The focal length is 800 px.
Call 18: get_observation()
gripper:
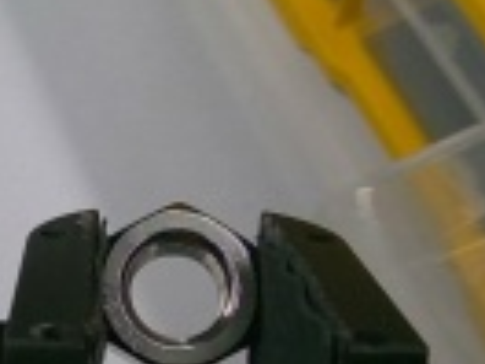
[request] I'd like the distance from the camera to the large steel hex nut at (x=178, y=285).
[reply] The estimated depth of the large steel hex nut at (x=178, y=285) from the camera is 33.5 cm.
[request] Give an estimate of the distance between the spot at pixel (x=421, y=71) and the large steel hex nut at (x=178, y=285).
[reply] The straight-line distance between the spot at pixel (x=421, y=71) and the large steel hex nut at (x=178, y=285) is 12.7 cm.
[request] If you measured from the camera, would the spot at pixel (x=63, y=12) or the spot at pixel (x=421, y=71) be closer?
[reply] In the comparison between the spot at pixel (x=63, y=12) and the spot at pixel (x=421, y=71), the closer to the camera is the spot at pixel (x=421, y=71).
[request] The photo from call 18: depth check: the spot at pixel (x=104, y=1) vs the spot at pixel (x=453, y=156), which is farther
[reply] From the camera's viewpoint, the farther of the spot at pixel (x=104, y=1) and the spot at pixel (x=453, y=156) is the spot at pixel (x=104, y=1).
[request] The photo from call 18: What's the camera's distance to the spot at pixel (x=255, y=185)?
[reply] The spot at pixel (x=255, y=185) has a depth from the camera of 35.8 cm.
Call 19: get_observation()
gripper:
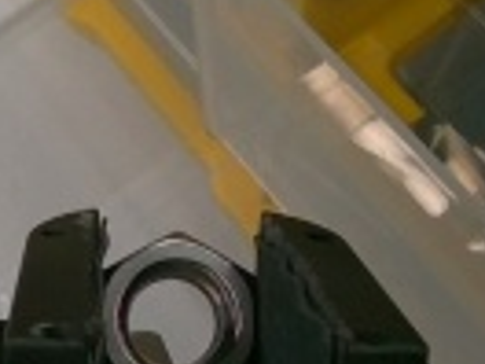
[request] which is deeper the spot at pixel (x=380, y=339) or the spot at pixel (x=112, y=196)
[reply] Checking the spot at pixel (x=380, y=339) against the spot at pixel (x=112, y=196), the farther from the camera turns out to be the spot at pixel (x=112, y=196).
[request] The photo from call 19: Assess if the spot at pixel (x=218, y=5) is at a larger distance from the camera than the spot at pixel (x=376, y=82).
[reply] no
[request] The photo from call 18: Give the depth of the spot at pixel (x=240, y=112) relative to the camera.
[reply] The camera sees the spot at pixel (x=240, y=112) at a depth of 37.4 cm.
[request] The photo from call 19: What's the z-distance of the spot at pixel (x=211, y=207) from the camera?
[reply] Looking through the camera, the spot at pixel (x=211, y=207) is about 30.9 cm away.
